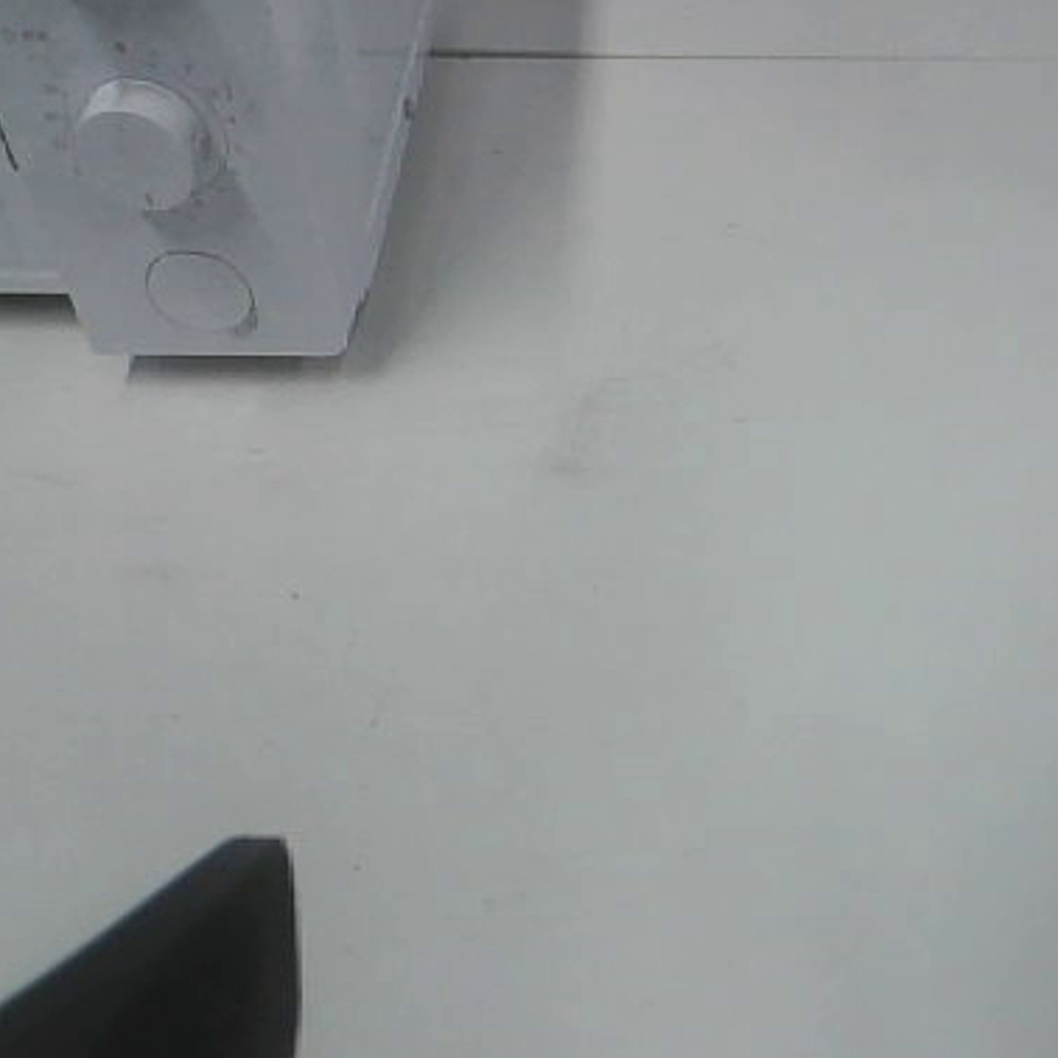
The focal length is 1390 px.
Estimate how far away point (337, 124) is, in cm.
49.0
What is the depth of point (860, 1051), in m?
0.36
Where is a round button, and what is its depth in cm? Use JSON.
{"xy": [141, 146], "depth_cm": 43.1}
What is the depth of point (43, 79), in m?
0.43
